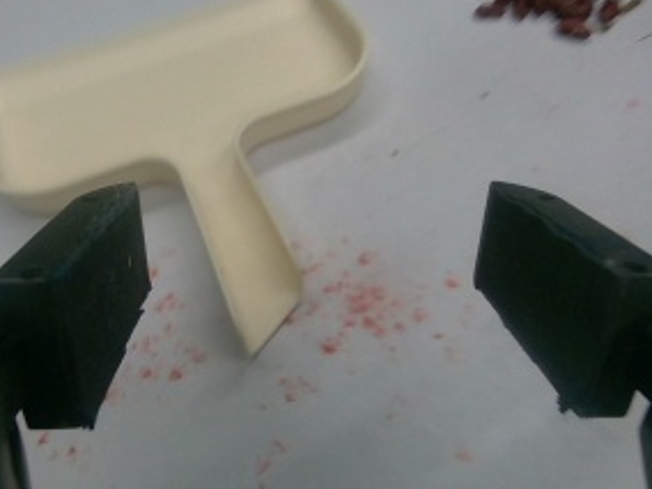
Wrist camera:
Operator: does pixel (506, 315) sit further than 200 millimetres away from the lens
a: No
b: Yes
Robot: a: No
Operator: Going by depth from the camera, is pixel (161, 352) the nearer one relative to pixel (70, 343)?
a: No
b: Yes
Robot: a: No
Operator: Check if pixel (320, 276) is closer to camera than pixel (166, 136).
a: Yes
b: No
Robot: a: Yes
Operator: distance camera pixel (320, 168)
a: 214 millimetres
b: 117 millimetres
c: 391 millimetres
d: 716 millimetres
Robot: a: 214 millimetres
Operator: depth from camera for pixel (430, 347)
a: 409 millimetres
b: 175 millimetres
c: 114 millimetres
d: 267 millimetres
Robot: b: 175 millimetres
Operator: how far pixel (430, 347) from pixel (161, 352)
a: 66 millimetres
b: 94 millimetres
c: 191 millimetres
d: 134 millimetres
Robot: b: 94 millimetres
